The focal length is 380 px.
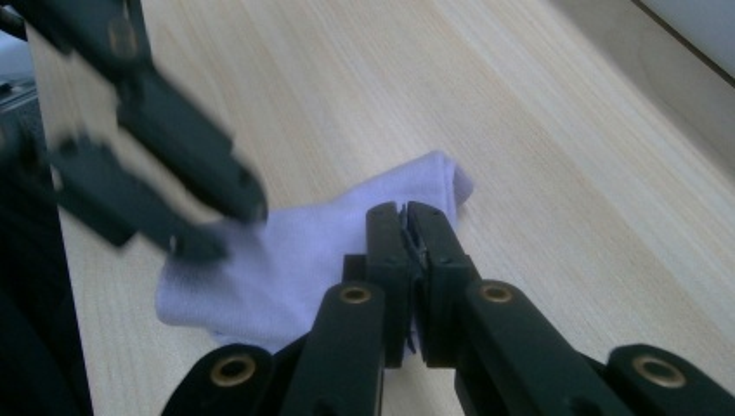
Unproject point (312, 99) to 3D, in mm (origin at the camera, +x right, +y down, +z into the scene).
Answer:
(-24, -48, 167)

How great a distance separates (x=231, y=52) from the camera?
18.3 cm

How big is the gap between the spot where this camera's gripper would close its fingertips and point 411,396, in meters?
0.054

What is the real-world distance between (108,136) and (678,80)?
24.6 cm

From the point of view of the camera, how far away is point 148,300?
0.456ft

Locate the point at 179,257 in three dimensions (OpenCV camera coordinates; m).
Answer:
(-0.042, 0.011, 0.085)

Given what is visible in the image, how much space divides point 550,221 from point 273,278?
0.099 m

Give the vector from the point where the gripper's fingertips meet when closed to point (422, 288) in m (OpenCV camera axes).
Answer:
(0.002, 0.010, -0.036)

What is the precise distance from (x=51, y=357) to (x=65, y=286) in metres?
0.047

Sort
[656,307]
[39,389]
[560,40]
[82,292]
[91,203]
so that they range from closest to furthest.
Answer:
[91,203] → [656,307] → [82,292] → [560,40] → [39,389]

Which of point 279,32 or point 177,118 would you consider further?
point 279,32

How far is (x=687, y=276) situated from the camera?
0.125 m

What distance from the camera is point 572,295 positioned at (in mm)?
126

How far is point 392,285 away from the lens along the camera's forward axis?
0.073m

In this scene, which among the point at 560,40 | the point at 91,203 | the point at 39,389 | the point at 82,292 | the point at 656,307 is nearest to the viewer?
the point at 91,203

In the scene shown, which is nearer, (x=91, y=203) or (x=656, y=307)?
(x=91, y=203)

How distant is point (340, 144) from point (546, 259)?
0.295 ft

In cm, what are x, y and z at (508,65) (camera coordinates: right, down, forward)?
(6.2, -6.3, 16.4)

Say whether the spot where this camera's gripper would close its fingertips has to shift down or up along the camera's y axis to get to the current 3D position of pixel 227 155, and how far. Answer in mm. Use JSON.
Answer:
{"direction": "up", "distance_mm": 19}

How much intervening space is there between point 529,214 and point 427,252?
7.9cm

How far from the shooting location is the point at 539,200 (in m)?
0.140

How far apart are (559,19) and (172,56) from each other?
0.607 feet

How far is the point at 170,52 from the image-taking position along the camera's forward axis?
186mm

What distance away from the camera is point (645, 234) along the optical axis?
131 mm

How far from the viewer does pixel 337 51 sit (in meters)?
0.177

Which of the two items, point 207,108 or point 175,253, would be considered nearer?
point 175,253

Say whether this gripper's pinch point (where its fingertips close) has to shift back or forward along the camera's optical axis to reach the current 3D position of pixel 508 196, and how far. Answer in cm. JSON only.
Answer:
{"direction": "forward", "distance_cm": 2.9}
